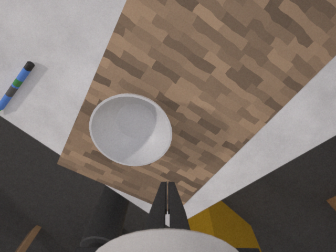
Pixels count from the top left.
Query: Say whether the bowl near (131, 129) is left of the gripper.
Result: Yes
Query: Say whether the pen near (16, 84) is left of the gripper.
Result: Yes
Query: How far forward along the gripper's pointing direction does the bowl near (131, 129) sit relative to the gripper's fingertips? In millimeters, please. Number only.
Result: 144
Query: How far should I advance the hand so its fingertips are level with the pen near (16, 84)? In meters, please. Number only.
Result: 0.144
